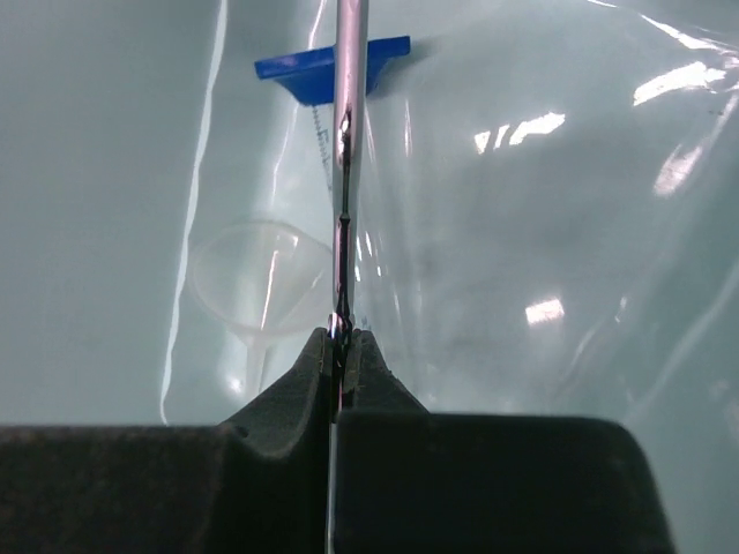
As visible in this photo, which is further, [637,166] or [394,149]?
[394,149]

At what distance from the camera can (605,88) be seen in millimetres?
168

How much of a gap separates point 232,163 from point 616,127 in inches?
5.96

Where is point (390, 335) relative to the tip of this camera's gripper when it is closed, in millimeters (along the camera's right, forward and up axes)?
(17, 82, -8)

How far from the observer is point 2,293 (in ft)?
0.513

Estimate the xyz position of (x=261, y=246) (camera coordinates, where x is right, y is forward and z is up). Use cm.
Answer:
(-5.1, 23.9, 1.5)

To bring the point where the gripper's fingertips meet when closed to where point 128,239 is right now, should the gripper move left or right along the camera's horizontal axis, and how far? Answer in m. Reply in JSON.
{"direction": "left", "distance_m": 0.086}

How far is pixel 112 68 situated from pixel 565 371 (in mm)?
197

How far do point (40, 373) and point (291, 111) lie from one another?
0.141 m

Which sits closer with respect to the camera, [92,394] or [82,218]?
[82,218]

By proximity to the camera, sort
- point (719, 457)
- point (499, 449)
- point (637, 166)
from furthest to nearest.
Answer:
point (719, 457), point (637, 166), point (499, 449)

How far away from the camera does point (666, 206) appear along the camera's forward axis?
0.558ft

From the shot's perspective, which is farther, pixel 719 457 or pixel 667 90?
pixel 719 457

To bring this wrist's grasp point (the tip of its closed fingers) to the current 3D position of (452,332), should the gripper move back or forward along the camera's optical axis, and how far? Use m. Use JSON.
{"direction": "forward", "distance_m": 0.070}

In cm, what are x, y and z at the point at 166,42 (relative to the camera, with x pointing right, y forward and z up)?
(-6.8, 16.8, 7.9)

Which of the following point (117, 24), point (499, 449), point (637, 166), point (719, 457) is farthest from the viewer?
point (719, 457)

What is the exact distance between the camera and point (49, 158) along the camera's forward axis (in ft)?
0.494

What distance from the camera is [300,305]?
0.244 m

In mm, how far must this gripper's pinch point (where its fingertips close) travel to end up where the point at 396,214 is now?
77

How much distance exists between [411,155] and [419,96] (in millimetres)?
22

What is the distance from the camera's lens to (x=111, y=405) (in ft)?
0.739

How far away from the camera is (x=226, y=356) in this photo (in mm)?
268

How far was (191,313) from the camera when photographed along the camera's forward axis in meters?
0.247

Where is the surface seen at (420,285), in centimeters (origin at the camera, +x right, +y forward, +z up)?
(2.2, 21.7, -0.4)

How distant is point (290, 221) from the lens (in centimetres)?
23.2

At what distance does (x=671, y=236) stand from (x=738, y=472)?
0.104 m

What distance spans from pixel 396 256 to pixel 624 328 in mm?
94
